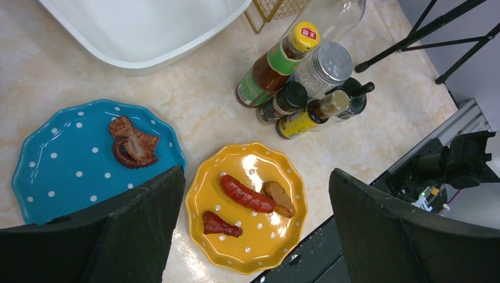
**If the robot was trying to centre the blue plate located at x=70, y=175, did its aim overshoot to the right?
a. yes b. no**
a

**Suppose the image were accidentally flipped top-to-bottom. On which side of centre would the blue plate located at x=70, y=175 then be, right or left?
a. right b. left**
b

